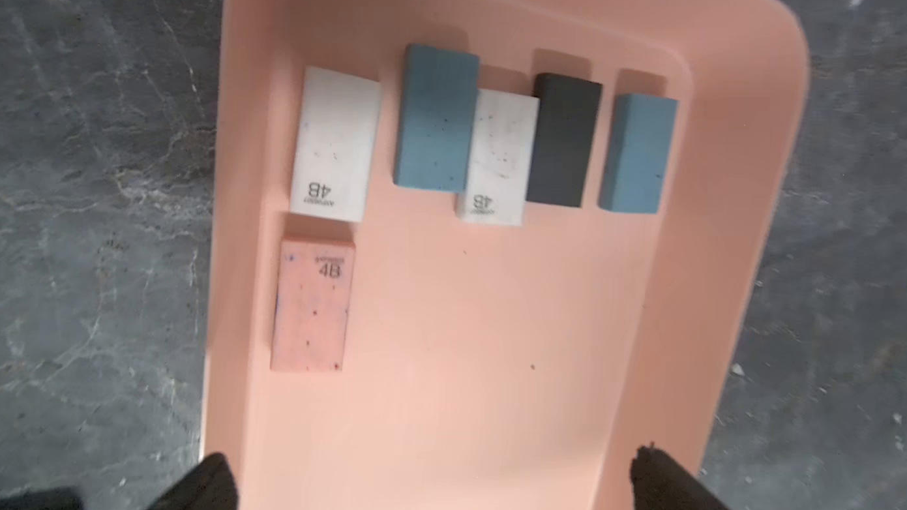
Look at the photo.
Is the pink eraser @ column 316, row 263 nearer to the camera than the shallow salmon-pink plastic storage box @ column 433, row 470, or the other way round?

the pink eraser

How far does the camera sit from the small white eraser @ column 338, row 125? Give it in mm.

139 millimetres

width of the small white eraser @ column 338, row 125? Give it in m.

0.023 metres

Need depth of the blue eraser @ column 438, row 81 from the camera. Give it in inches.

5.7 inches

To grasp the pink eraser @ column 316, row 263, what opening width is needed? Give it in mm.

24 millimetres

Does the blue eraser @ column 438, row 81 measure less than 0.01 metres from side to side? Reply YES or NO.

NO

